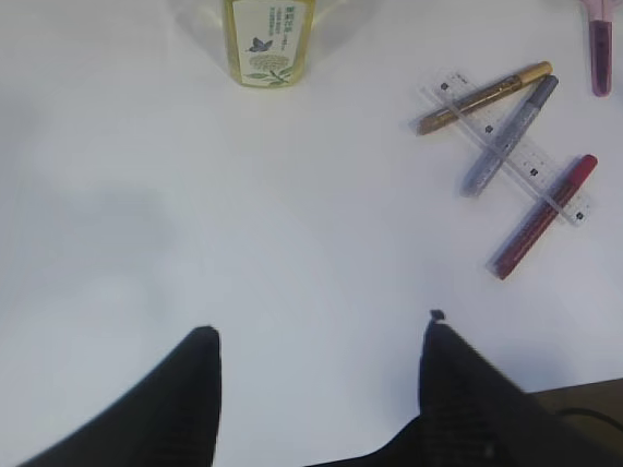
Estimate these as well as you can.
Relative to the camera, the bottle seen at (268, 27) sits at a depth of 0.340 m.
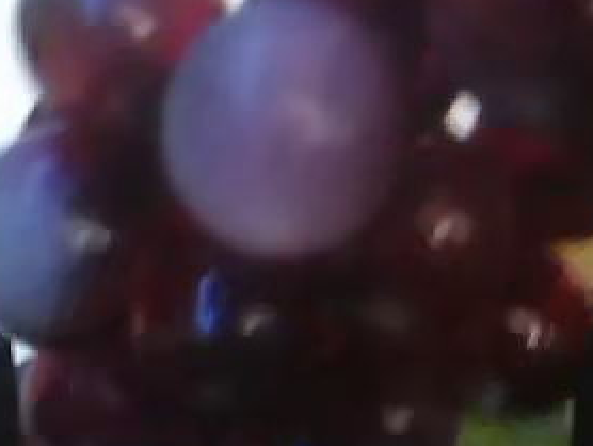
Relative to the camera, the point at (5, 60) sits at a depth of 0.460 m.
